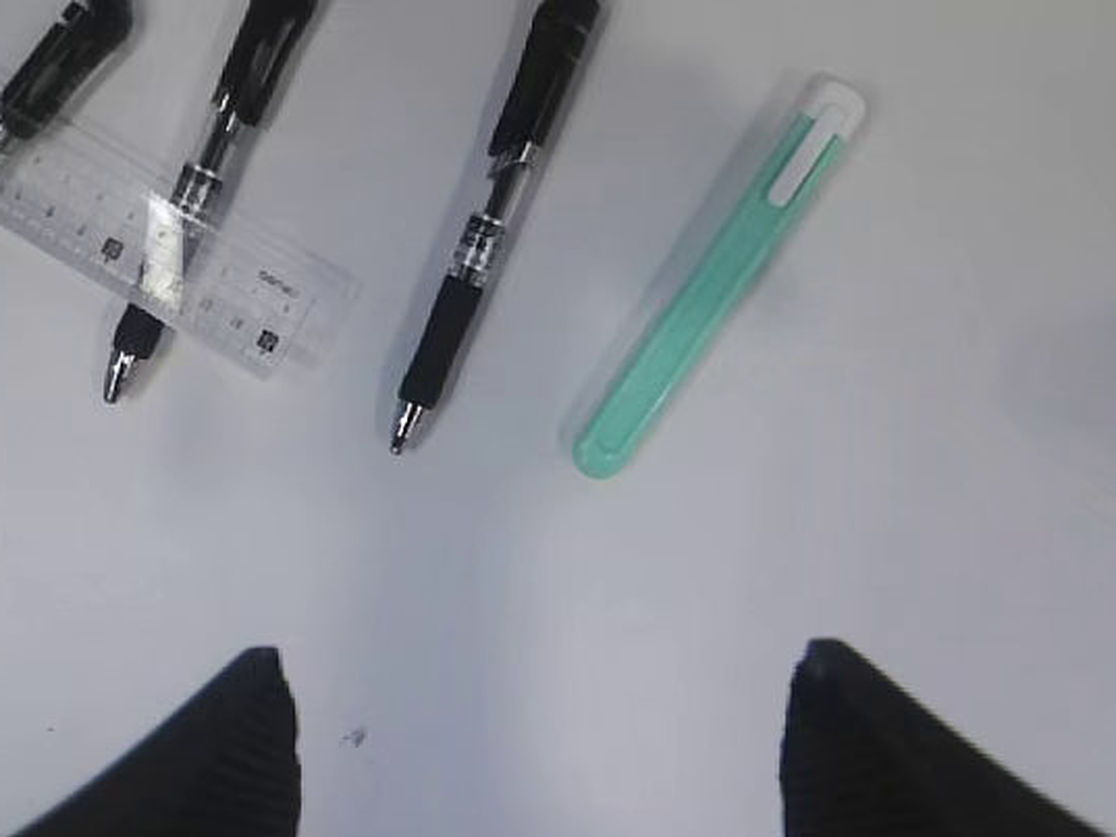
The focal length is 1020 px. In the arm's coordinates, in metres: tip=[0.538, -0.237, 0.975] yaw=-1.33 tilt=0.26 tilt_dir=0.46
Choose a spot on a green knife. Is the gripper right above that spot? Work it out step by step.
Green knife: pixel (715, 283)
Spot straight below the gripper: (555, 436)
Offset right in the image ~ 0.045 m
Offset up in the image ~ 0.045 m
Image right, in the arm's axes = (cos(yaw), sin(yaw)) = (cos(-1.33), sin(-1.33)) = (0.238, -0.971)
Image up, in the arm's axes = (-sin(yaw), cos(yaw)) = (0.971, 0.238)
Move = offset right * image right + offset up * image up = 0.045 * (0.238, -0.971) + 0.045 * (0.971, 0.238) = (0.054, -0.033) m
New position = tip + move = (0.538, -0.237) + (0.054, -0.033) = (0.592, -0.270) m
Distance to move = sqrt(0.054**2 + (-0.033)**2) = 0.063 m
Lined up (within 0.02 m)? 0.063 >= 0.02, so no
